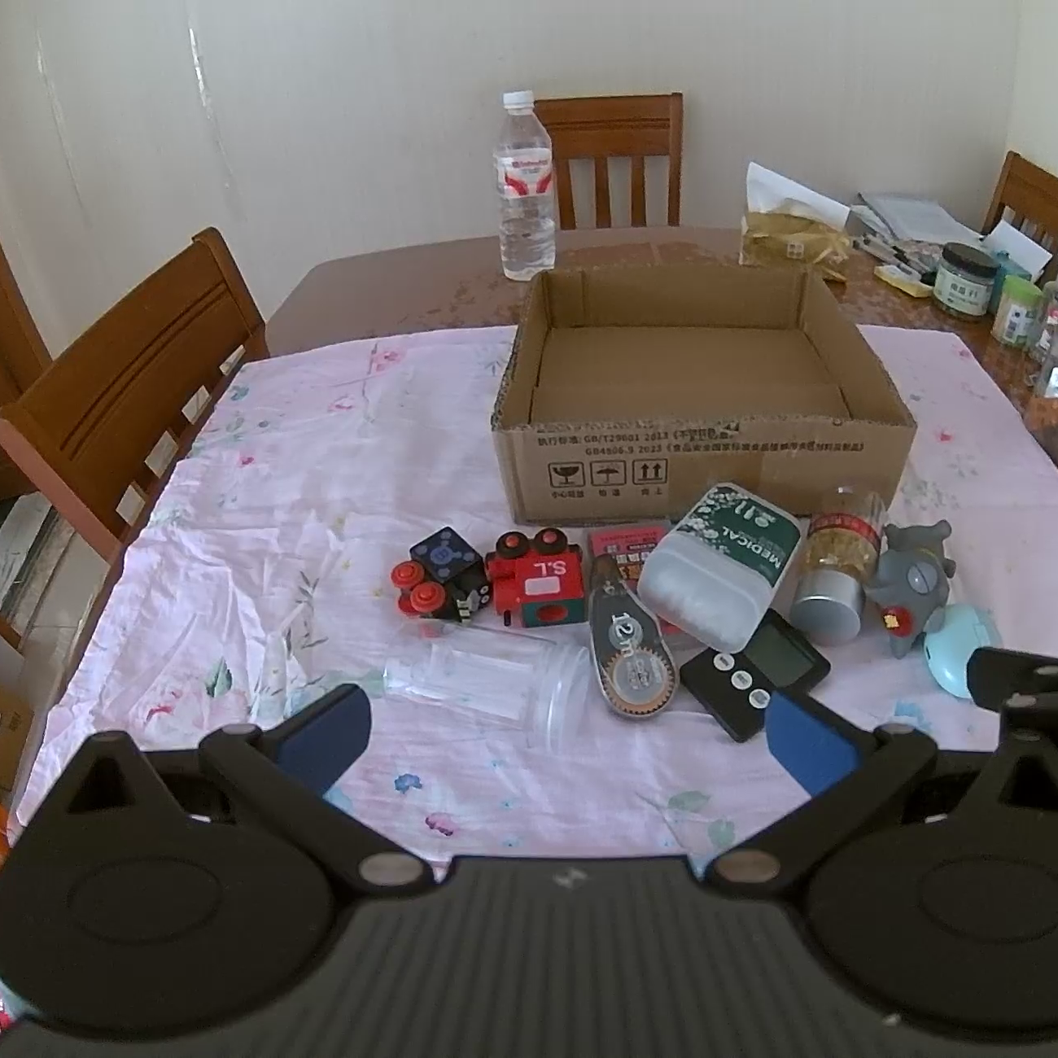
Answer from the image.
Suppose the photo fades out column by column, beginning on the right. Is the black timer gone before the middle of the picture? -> yes
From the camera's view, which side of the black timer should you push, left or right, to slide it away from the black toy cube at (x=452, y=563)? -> left
